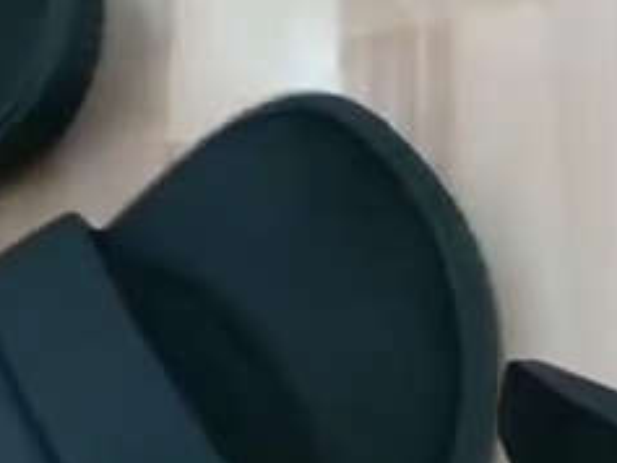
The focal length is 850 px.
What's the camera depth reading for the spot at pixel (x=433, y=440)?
I'd say 17.0 centimeters.
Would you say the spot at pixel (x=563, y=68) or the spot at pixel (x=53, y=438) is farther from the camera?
The spot at pixel (x=563, y=68) is deeper.
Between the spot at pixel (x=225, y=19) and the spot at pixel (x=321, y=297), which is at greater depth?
The spot at pixel (x=225, y=19), I'd say.
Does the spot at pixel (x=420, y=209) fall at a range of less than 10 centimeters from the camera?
nope
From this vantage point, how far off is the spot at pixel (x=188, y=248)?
The spot at pixel (x=188, y=248) sits about 18.7 centimeters away.
